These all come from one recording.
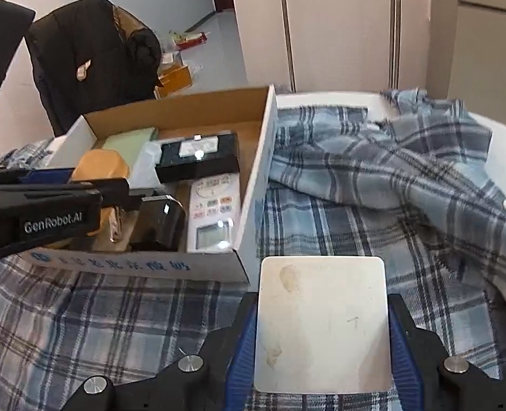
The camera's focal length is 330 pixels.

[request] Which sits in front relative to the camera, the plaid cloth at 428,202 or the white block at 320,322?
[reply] white block
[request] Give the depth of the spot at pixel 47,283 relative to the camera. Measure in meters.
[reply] 0.248
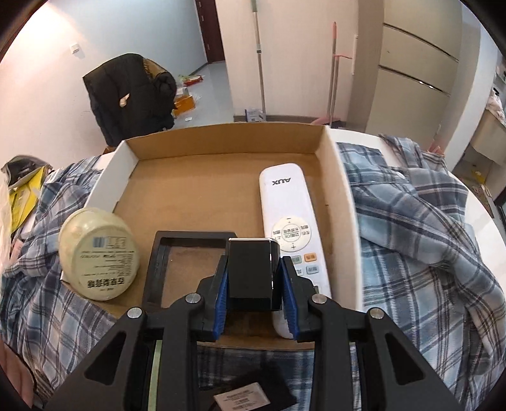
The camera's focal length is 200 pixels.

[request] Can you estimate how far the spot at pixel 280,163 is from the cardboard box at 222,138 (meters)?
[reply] 0.066
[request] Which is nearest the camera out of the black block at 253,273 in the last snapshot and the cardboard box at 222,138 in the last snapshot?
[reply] black block
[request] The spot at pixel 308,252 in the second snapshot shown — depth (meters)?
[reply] 0.133
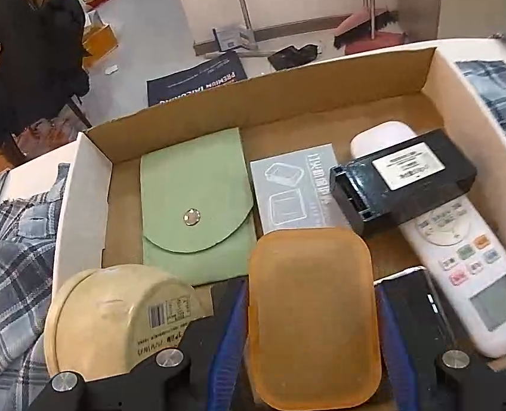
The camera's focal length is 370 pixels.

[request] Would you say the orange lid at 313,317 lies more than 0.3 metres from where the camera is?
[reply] No
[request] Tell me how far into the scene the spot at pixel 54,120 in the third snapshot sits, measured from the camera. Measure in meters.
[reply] 1.502
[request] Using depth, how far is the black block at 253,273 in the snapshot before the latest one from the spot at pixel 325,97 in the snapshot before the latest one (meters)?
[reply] 1.556
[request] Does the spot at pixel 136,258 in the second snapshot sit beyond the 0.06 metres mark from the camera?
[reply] Yes
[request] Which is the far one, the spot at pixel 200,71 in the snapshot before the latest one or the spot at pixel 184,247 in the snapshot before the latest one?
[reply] spot at pixel 200,71 in the snapshot before the latest one
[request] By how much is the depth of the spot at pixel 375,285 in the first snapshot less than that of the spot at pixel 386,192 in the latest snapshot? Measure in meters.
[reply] 0.054
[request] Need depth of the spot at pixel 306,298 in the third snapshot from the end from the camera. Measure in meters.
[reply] 0.107
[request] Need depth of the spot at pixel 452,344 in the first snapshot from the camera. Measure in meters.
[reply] 0.153
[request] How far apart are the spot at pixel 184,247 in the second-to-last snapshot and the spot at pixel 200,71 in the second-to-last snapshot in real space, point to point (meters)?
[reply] 3.911
